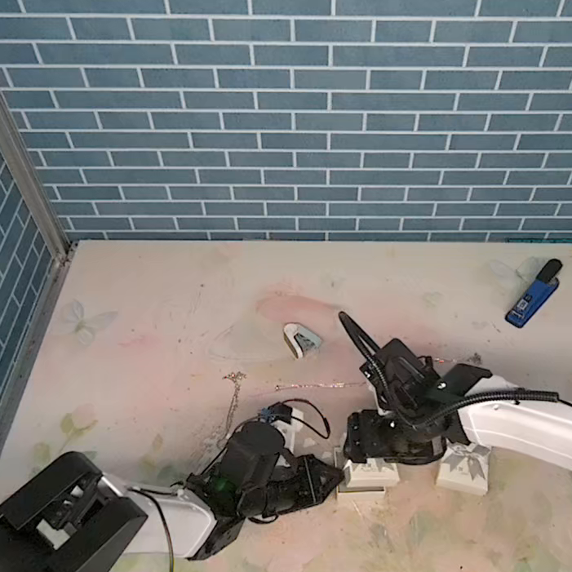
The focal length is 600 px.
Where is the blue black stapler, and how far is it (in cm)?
(545, 281), 112.1 cm
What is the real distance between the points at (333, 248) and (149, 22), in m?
0.54
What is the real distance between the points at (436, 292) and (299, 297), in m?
0.27
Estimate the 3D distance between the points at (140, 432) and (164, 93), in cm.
56.3
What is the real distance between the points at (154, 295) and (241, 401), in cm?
29.4
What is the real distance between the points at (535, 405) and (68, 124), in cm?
90.5
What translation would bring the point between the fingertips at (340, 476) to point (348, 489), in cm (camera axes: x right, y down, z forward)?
1.1, 1.3, -1.6
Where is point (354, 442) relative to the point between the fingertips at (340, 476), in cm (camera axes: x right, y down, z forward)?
1.6, -7.0, -8.1
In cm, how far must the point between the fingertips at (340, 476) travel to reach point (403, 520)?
11.1
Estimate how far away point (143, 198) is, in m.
1.19
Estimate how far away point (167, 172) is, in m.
1.14
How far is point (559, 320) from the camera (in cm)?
112.8
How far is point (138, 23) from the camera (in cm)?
91.9
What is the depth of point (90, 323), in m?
1.11
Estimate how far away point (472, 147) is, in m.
1.10
